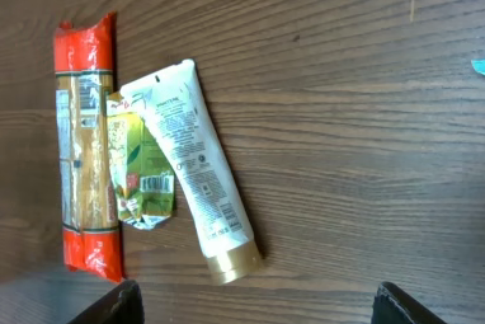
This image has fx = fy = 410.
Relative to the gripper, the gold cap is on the left.
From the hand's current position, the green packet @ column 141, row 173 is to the left.
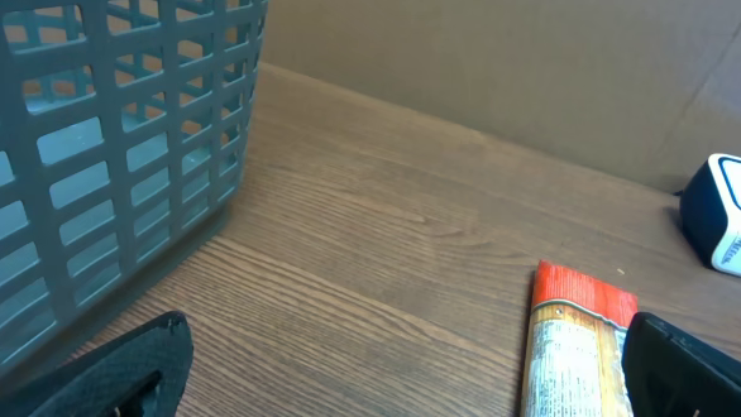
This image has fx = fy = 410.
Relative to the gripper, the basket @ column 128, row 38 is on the left.
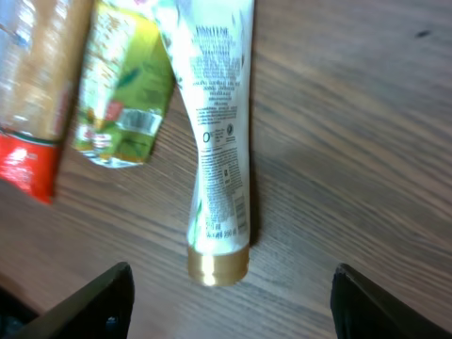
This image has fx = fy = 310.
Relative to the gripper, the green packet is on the left.
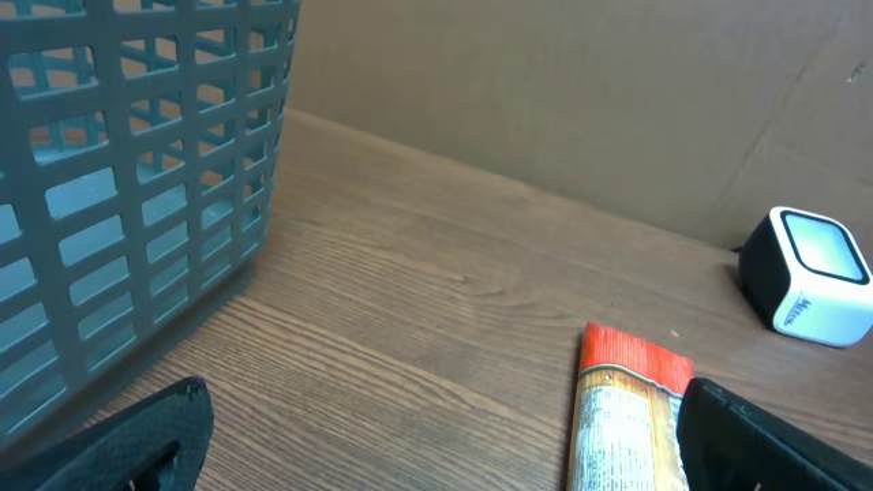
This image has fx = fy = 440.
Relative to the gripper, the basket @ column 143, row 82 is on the left.
